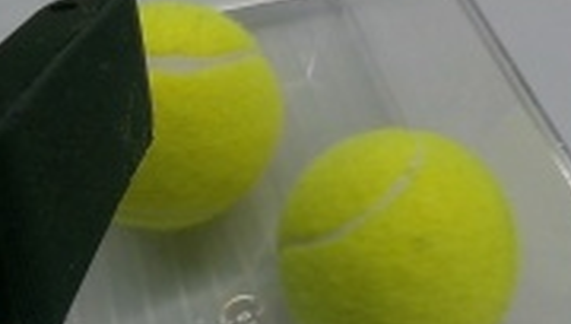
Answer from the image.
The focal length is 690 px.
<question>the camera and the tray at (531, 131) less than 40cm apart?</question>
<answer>yes</answer>
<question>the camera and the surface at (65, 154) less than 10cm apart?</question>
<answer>yes</answer>
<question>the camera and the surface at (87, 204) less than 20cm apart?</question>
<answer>yes</answer>
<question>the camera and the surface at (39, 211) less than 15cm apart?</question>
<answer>yes</answer>
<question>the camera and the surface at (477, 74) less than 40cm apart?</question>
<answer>yes</answer>
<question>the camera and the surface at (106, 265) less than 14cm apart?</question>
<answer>no</answer>
